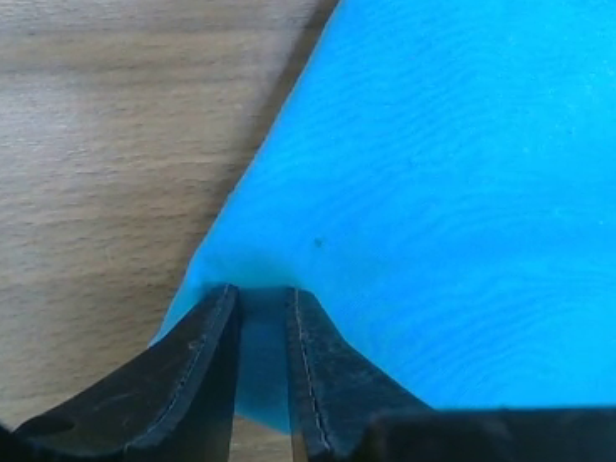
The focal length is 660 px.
**Question:** which is nearer, the surface at (600,372) or the surface at (114,206)
**Answer:** the surface at (114,206)

**Question:** What is the Euclidean distance between the turquoise t-shirt at (549,121) and the surface at (600,372)?
**Answer:** around 6.8 centimetres

**Question:** how far away is the turquoise t-shirt at (549,121) from the camera in this shot
**Answer:** around 16.2 centimetres

**Question:** From this vantage point, how far off is the surface at (10,17)?
**Answer:** around 13.2 centimetres

**Question:** is the surface at (188,148) closer than 30 centimetres to the camera
(Y/N)
**Answer:** Y

**Question:** Could you estimate how far the surface at (556,230) is from the camera?
**Answer:** around 16.6 centimetres

**Question:** From where this photo was taken, how far away is the surface at (558,446)?
**Answer:** around 3.3 centimetres

